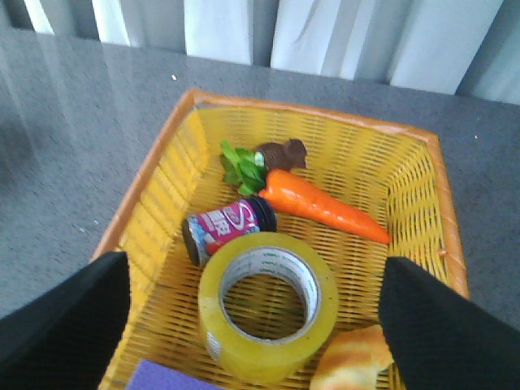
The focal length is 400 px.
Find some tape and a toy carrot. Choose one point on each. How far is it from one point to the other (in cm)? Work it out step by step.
Tape: at (257, 361), depth ~ 28.4 cm
Toy carrot: at (288, 191), depth ~ 39.1 cm
Difference across the image ~ 12.2 cm
Depth difference = 39.1 - 28.4 = 10.7 cm
Straight-line distance = sqrt(difference across the image**2 + depth difference**2) = sqrt(12.2**2 + 10.7**2) = 16.2 cm
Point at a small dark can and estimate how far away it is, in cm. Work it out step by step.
Position in the image: (206, 231)
Edges: (186, 245), (269, 205)
Apparent span = sqrt((269 - 186)**2 + (245 - 205)**2) = 92 px
Physical span ~ 8.5 cm
Depth = focal length * physical span / apparent span = 400 * 8.5 / 92 = 37.0 cm
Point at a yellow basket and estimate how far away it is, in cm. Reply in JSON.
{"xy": [383, 166], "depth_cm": 45.3}
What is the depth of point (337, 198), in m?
0.440
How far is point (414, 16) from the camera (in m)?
0.523
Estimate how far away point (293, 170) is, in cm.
44.9
